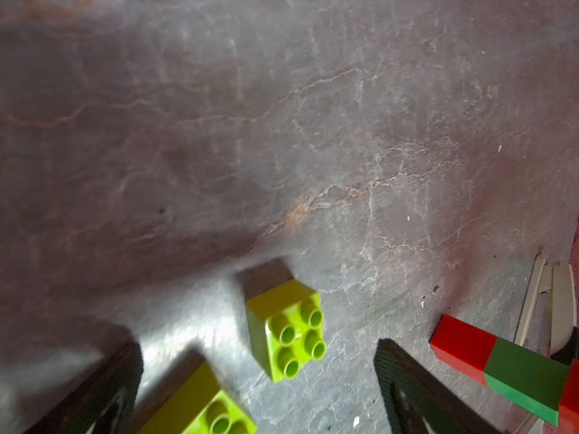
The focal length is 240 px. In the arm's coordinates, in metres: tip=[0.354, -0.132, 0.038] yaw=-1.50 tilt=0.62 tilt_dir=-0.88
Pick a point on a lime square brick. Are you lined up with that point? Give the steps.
Lime square brick: at (284, 312)
Going straight down, the gripper lands at: (232, 320)
Error right in the image: about 0.017 m
Error up in the image: about 0.008 m
Image right, in the arm's axes = (cos(yaw), sin(yaw)) = (cos(-1.50), sin(-1.50)) = (0.071, -0.997)
Image up, in the arm's axes = (-sin(yaw), cos(yaw)) = (0.997, 0.071)
Move = error right * image right + error up * image up = 0.017 * (0.071, -0.997) + 0.008 * (0.997, 0.071) = (0.009, -0.016) m
New position = tip + move = (0.354, -0.132) + (0.009, -0.016) = (0.363, -0.148) m
Length of the move = sqrt(0.009^2 + (-0.016)^2) = 0.018 m
Lined up (within 0.02 m)? 0.018 < 0.02, so yes
